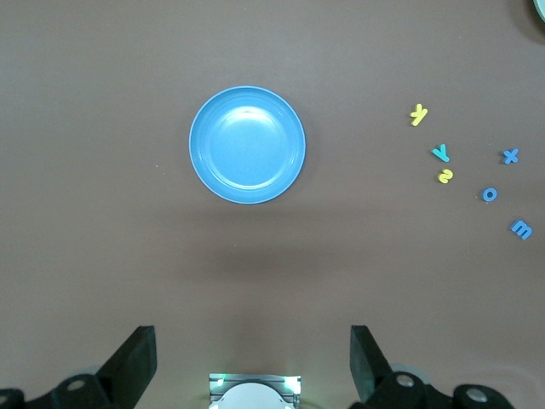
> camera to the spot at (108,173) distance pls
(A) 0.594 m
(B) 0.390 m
A
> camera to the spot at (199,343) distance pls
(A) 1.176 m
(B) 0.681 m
B
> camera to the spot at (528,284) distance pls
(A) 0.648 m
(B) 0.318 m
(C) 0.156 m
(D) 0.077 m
A
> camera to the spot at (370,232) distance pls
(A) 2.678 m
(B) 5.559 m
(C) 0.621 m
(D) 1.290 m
C
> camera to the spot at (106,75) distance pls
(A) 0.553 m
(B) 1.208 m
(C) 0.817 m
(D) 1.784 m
A
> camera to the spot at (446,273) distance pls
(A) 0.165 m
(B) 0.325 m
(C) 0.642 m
C
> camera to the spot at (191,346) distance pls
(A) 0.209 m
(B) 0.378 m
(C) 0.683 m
C
